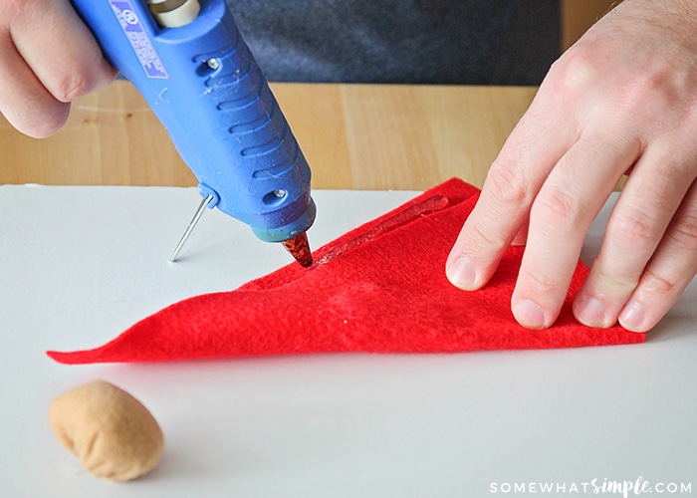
Width across the tan fabric ball seen at <107, 430>, please. In m, please. -> Around 0.036 m.
Tell me the distance from the viewpoint to the red felt cone. In m, please. -> Around 0.465 m.
How far away does the tan fabric ball seen at <107, 430> sit from the point where this was shot? In m, please. -> Around 0.396 m.
